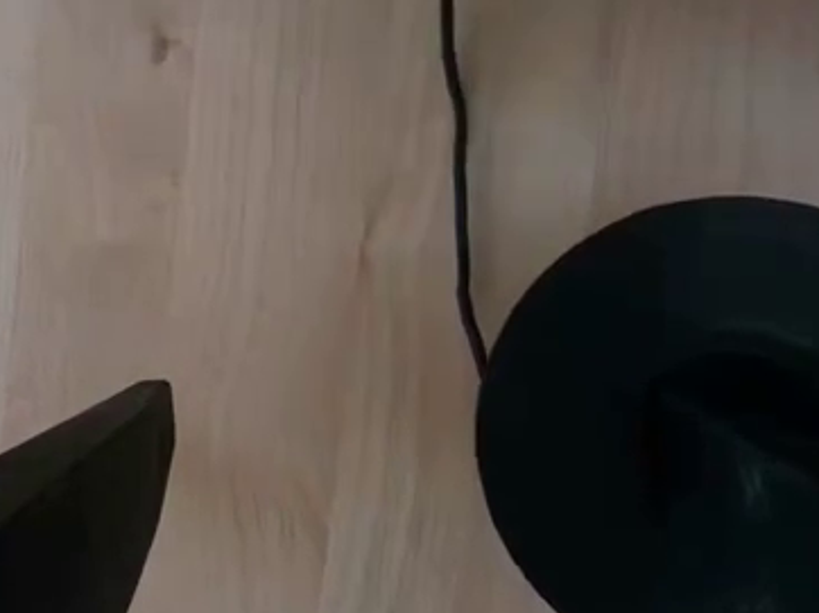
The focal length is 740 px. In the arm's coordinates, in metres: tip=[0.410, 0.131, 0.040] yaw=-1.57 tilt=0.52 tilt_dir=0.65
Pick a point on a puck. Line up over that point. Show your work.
Puck: at (749, 410)
Going straight down, the gripper lands at: (464, 396)
Error right in the picture: about 0.045 m
Error up in the picture: about 0.003 m
Picture right, in the arm's axes = (cos(yaw), sin(yaw)) = (cos(-1.57), sin(-1.57)) = (0.001, -1.000)
Picture up, in the arm's axes = (-sin(yaw), cos(yaw)) = (1.000, 0.001)
Move = error right * picture right + error up * picture up = 0.045 * (0.001, -1.000) + 0.003 * (1.000, 0.001) = (0.003, -0.045) m
Target = tip + move = (0.410, 0.131) + (0.003, -0.045) = (0.413, 0.086) m
Length of the move = sqrt(0.003^2 + (-0.045)^2) = 0.045 m
Lined up to begin with (within 0.02 m)? 0.045 >= 0.02, so no
